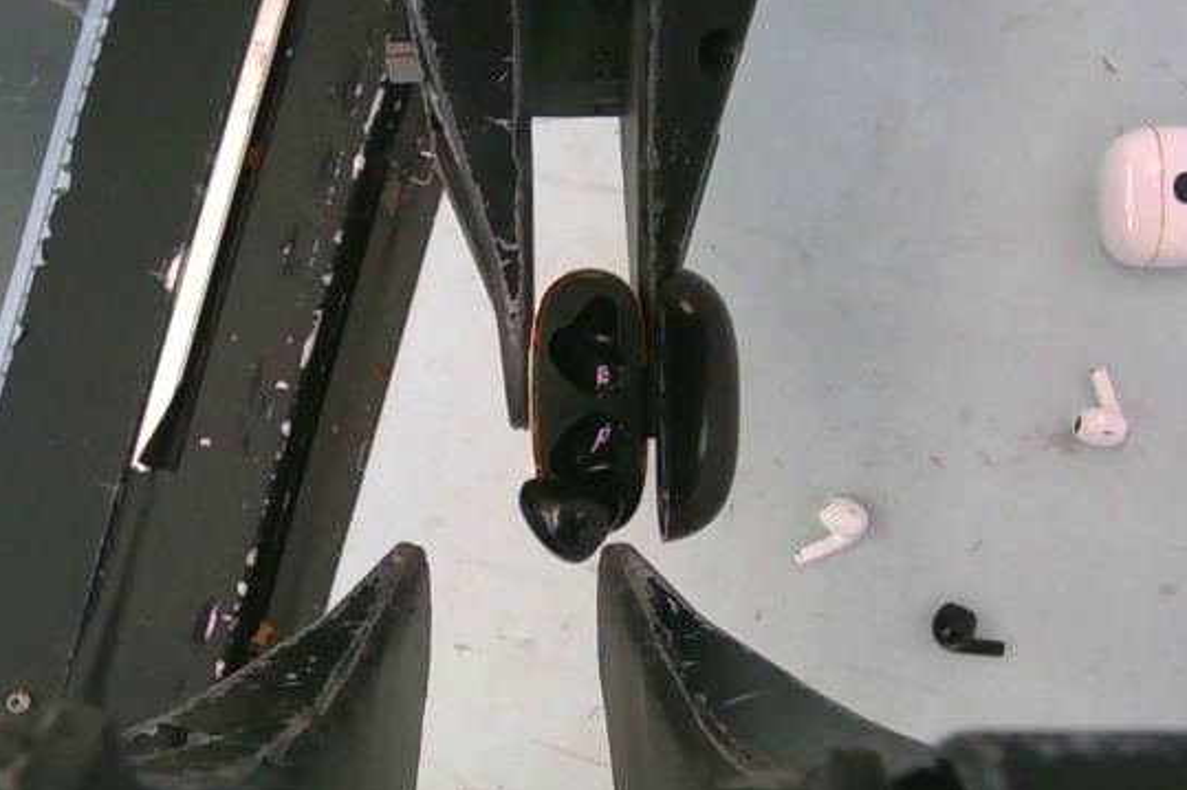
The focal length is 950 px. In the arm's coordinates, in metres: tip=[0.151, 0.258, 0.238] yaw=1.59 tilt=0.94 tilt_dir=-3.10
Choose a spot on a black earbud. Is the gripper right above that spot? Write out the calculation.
Black earbud: pixel (956, 621)
Going straight down, the gripper lands at: (533, 531)
Offset right in the image ≈ 0.164 m
Offset up in the image ≈ -0.036 m
Image right, in the arm's axes = (cos(yaw), sin(yaw)) = (cos(1.59), sin(1.59)) = (-0.019, 1.000)
Image up, in the arm's axes = (-sin(yaw), cos(yaw)) = (-1.000, -0.019)
Move = offset right × image right + offset up × image up = 0.164 × (-0.019, 1.000) + (-0.036) × (-1.000, -0.019) = (0.033, 0.165) m
Target = tip + move = (0.151, 0.258) + (0.033, 0.165) = (0.184, 0.423) m
Distance to move = √(0.033² + 0.165²) = 0.168 m
Lined up (within 0.02 m)? 0.168 ≥ 0.02, so no
